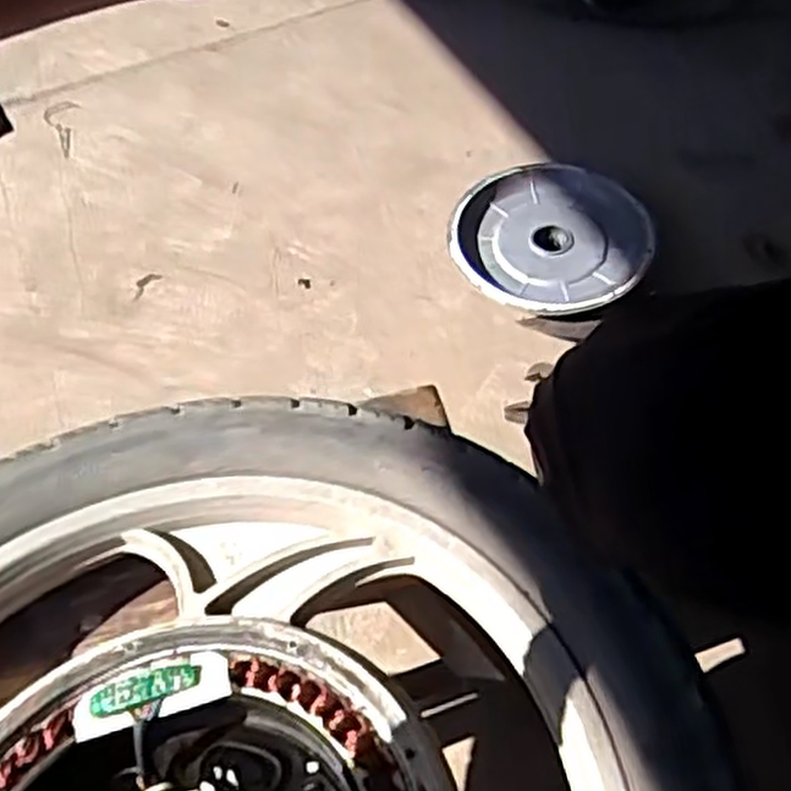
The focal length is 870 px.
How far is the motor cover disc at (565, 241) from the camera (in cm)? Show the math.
Opposite edges: (448, 239), (657, 239)
True span ~ 23.5 cm
Span in the image = 657 - 448 = 209 px
Depth = focal length * true span / span in the image = 870 * 23.5 / 209 = 97.8 cm
